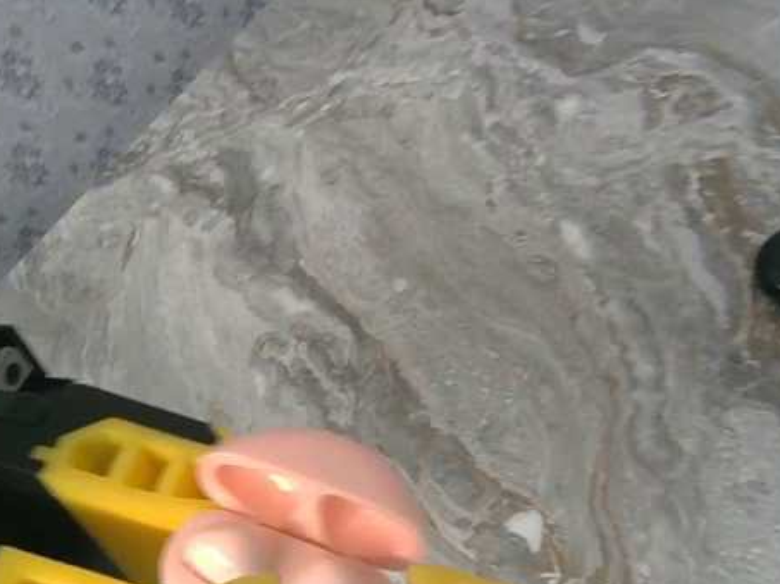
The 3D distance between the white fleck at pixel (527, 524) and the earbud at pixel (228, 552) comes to 261 mm.
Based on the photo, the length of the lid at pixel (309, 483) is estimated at 40 mm.
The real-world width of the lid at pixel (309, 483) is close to 21 mm.
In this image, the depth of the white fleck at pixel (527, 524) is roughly 348 mm.
